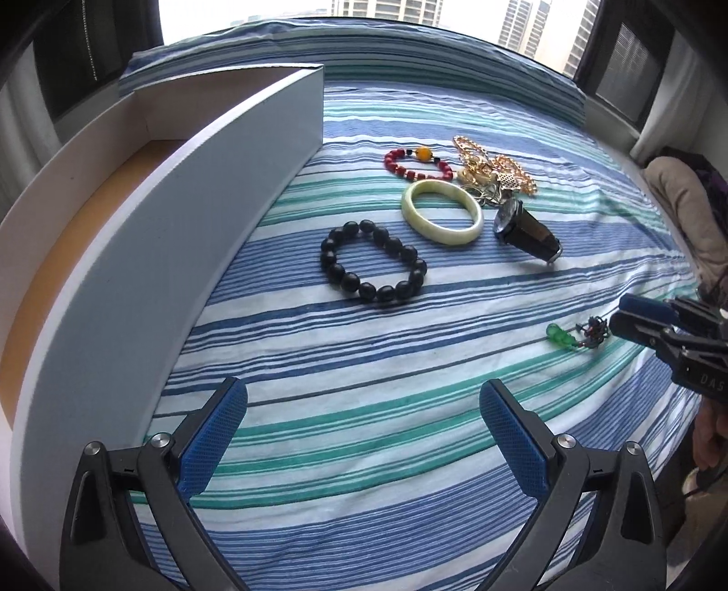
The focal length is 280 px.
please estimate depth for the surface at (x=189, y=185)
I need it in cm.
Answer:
12.4 cm
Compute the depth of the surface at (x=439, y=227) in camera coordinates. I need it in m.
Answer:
0.219 m
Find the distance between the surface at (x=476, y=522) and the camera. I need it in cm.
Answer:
12.3 cm
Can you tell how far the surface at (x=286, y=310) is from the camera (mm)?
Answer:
185 mm
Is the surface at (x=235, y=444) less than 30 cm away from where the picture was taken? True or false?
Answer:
true
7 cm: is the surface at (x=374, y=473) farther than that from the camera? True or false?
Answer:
true
